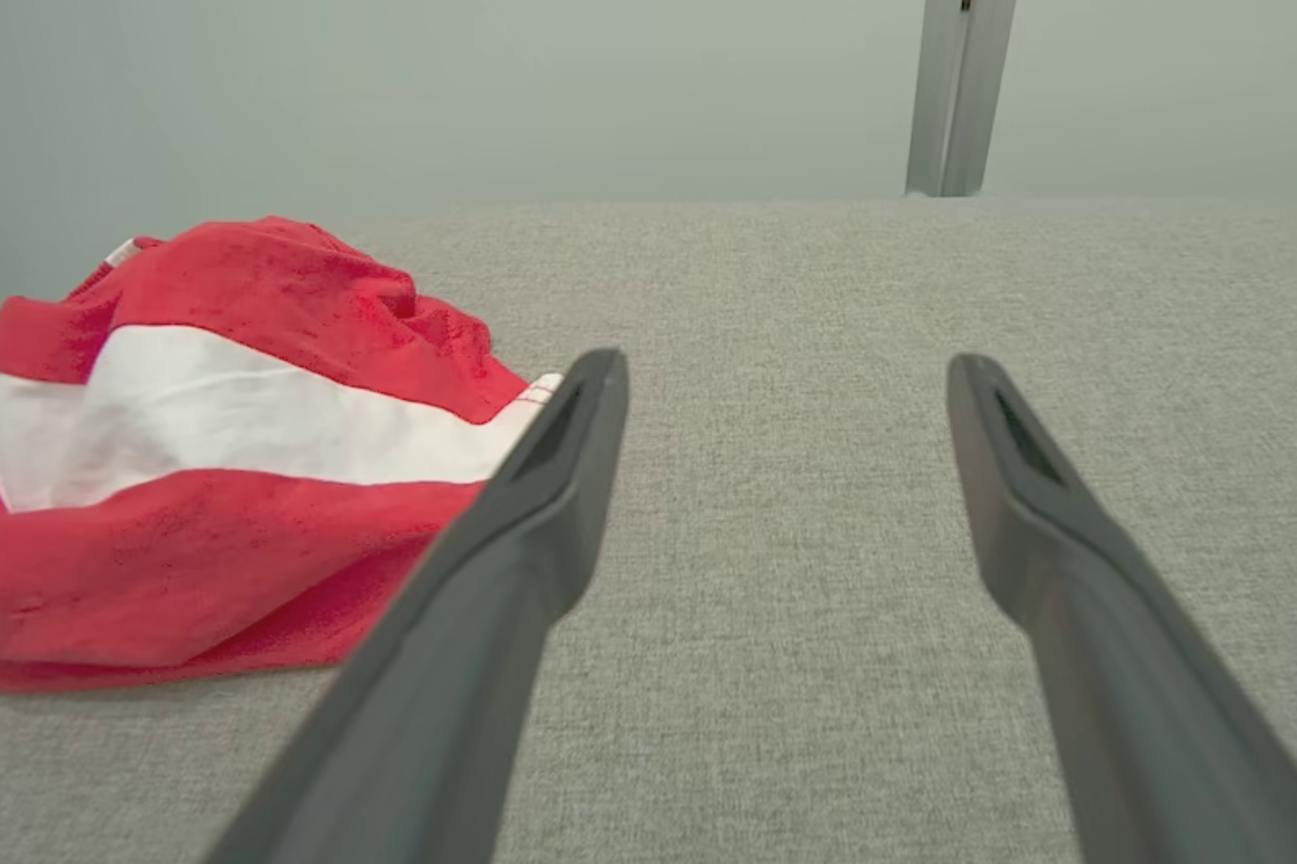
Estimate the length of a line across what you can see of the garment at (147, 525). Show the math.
Physical size ≈ 14.6 cm
Endpoints: (27, 690), (350, 249)
Size in the image = √((350 − 27)² + (690 − 249)²) = 547 px
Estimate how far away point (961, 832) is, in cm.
17.2
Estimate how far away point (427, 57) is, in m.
0.67
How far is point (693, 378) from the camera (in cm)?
29.4
